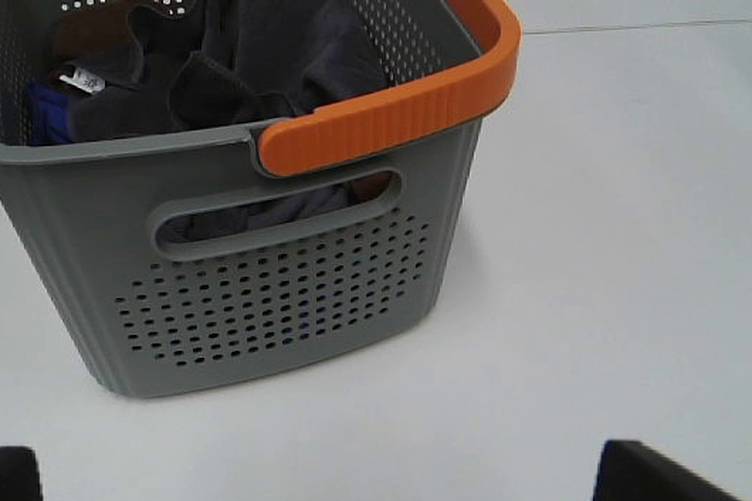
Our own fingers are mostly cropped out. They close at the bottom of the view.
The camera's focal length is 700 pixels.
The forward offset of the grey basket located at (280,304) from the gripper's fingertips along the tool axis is 25.2 centimetres.
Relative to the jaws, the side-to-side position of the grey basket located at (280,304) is 1.7 centimetres left.
